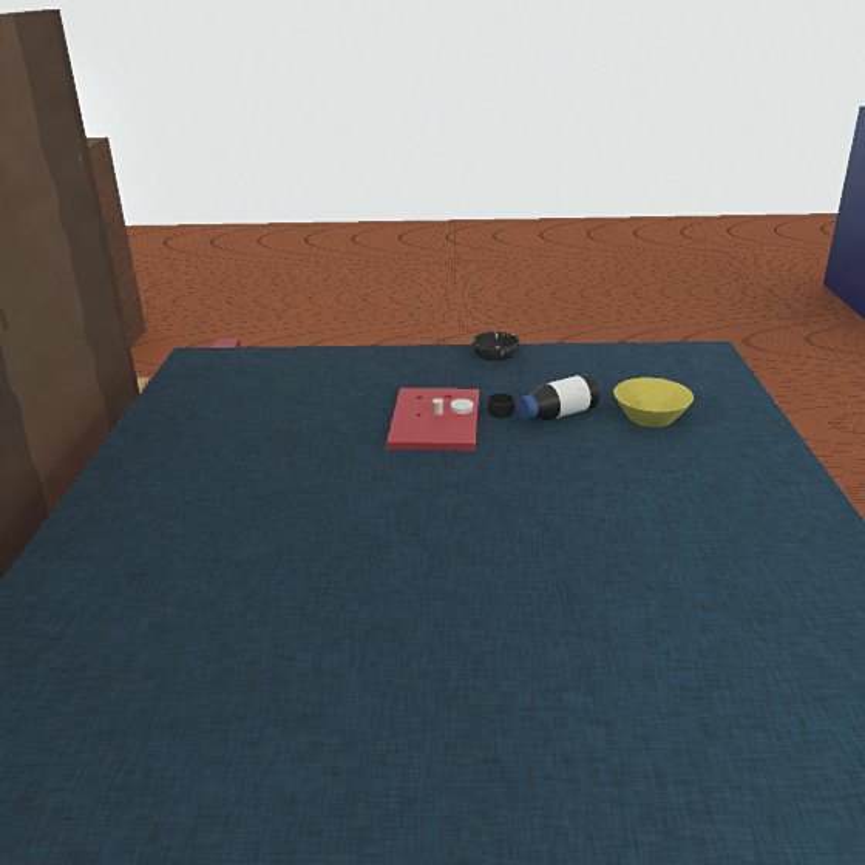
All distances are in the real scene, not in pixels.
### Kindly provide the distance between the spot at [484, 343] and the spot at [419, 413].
0.263 metres

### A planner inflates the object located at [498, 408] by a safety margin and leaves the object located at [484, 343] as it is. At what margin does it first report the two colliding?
0.146 metres

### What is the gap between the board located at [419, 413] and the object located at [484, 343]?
0.114 metres

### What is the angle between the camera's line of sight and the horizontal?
28 deg

